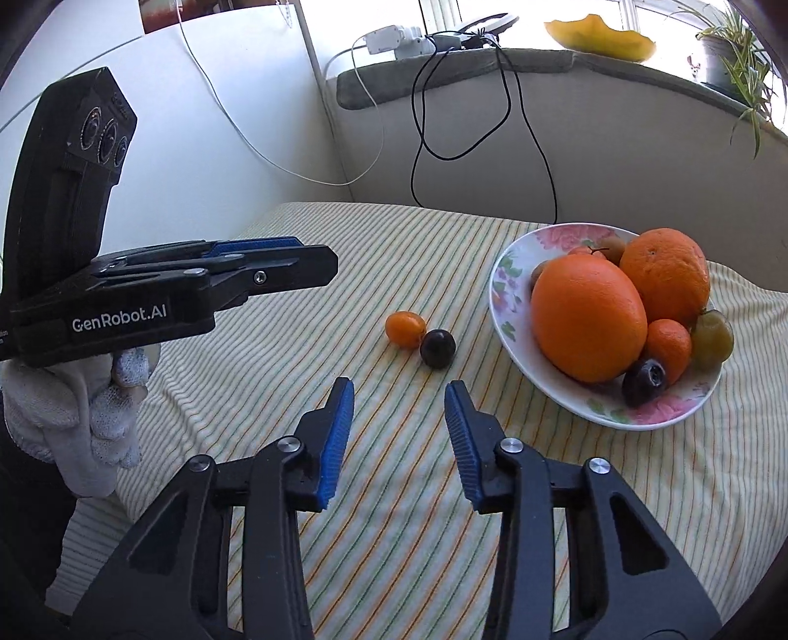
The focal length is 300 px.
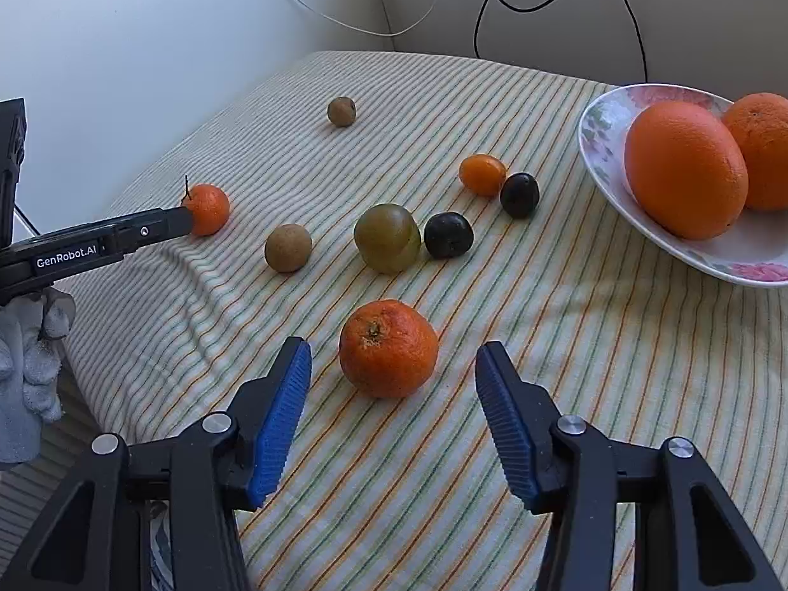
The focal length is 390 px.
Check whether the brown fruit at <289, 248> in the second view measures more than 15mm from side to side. yes
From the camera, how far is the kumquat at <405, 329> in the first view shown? 196mm
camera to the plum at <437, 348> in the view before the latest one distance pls 181mm
